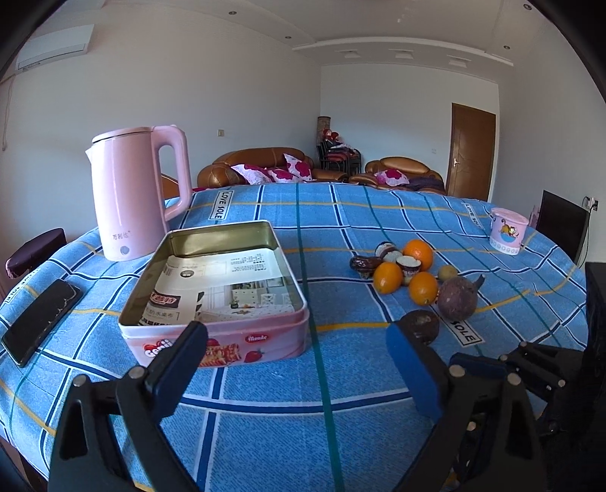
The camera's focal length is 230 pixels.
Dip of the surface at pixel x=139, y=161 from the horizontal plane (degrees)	89
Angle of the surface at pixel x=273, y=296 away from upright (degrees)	88
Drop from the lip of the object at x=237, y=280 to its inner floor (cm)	4
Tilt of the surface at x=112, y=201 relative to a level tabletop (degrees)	84
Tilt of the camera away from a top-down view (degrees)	65
